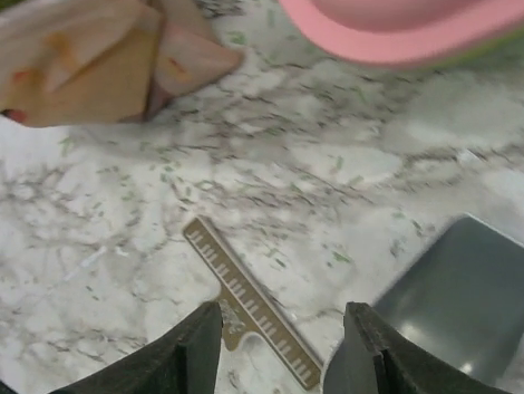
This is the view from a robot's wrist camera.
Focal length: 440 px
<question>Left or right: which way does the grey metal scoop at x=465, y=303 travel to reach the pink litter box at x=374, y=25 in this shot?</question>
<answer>left</answer>
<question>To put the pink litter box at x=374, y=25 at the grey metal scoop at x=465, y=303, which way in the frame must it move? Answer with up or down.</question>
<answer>down</answer>
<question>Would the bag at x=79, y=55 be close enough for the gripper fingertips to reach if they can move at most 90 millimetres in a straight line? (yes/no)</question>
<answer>no</answer>
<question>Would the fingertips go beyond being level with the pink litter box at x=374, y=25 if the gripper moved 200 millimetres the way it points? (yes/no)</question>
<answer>yes</answer>
